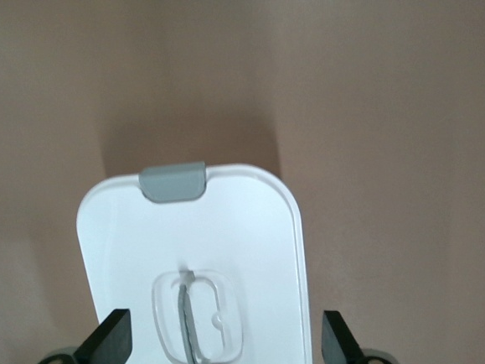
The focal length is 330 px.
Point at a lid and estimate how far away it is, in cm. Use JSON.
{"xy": [191, 247], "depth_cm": 32.8}
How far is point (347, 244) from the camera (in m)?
0.467
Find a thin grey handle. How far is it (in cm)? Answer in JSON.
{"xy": [197, 362], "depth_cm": 36.0}
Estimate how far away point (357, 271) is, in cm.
47.6
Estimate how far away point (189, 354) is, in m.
0.352
